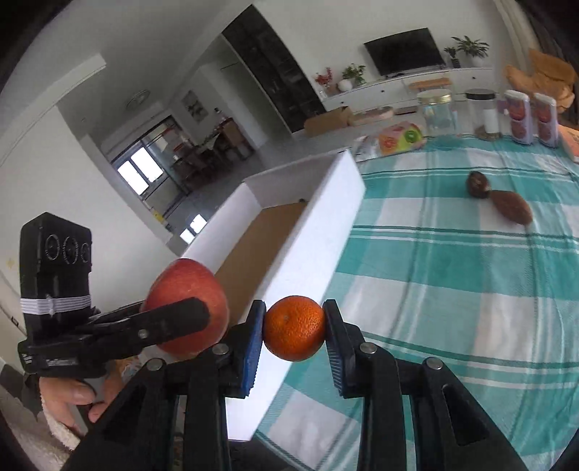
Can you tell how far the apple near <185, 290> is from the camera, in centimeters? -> Looks like 11.9cm.
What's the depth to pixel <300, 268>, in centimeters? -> 26.9cm, roughly.
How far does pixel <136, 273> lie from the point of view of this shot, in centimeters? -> Roughly 166.1cm.
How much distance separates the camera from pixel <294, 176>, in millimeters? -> It's 476mm away.
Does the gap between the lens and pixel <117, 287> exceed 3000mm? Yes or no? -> no
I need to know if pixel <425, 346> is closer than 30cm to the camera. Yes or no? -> yes
